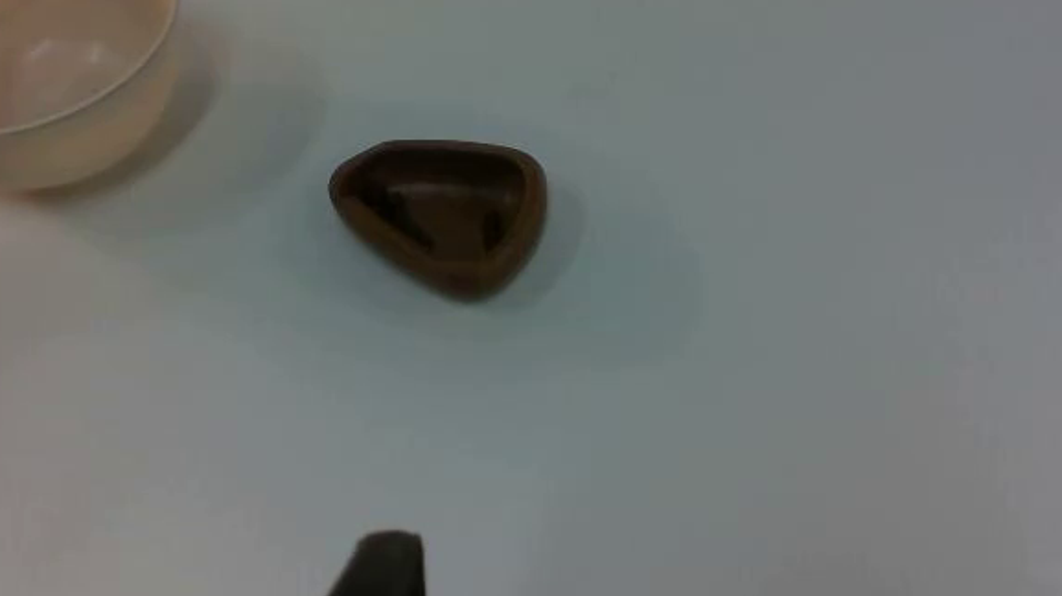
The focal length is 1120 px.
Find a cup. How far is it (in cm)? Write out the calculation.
Position in the image: (442, 212)
Edge pixels: (338, 215), (544, 224)
Size in pixels = √((544 - 338)² + (224 - 215)²) = 206 px
True size ≈ 8.7 cm
Depth = focal length · true size / size in pixels = 1120 · 8.7 / 206 = 47.3 cm
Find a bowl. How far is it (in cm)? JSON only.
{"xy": [30, 43], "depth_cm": 55.0}
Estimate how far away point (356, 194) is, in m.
0.48
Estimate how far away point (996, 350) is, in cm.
44.1
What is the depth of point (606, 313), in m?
0.46
